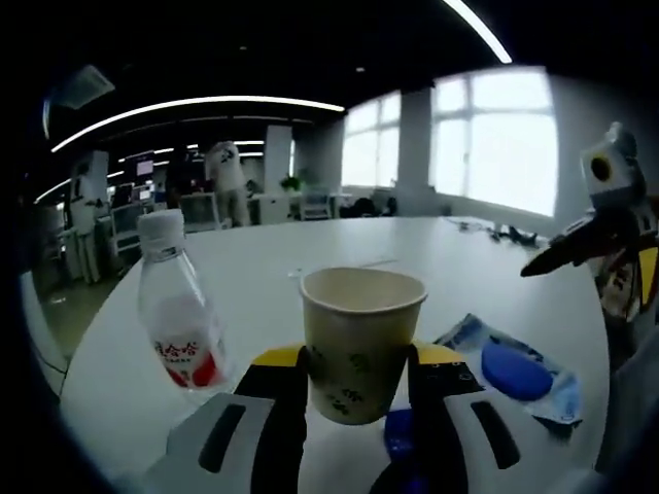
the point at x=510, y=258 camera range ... 24.8 inches.
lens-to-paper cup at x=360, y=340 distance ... 3.2 inches.
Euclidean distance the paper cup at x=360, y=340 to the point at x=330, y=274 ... 2.0 inches.
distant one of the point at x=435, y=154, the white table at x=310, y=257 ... The point at x=435, y=154.
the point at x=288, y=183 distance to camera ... 135.7 inches.
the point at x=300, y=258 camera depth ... 21.5 inches.
